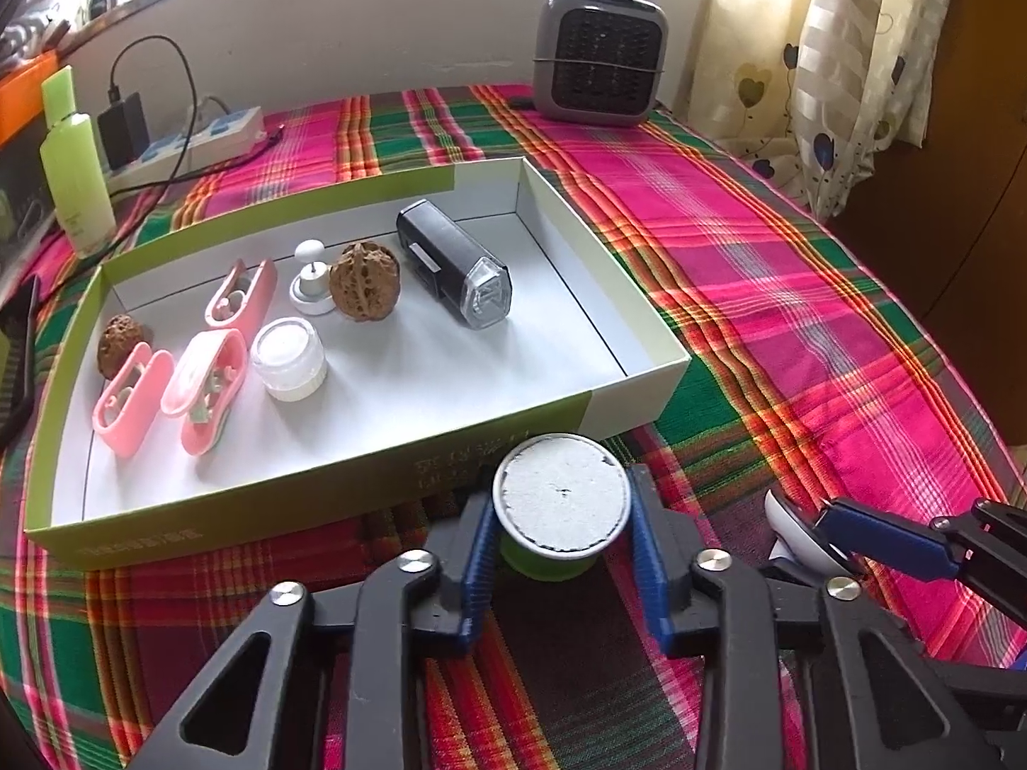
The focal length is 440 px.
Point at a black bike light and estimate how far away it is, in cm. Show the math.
Position in the image: (454, 264)
Opposite edges: (431, 288), (476, 239)
Size in pixels = sqrt((476 - 431)^2 + (288 - 239)^2) = 67 px
Physical size ≈ 2.6 cm
Depth = focal length * physical size / size in pixels = 440 * 2.6 / 67 = 17.1 cm
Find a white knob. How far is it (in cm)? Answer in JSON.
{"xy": [311, 285], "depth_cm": 15.2}
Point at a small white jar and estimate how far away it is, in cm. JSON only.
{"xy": [288, 357], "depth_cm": 12.9}
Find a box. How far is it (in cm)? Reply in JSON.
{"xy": [636, 391], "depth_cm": 13.1}
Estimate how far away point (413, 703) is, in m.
0.046
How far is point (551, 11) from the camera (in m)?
0.279
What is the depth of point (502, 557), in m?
0.118
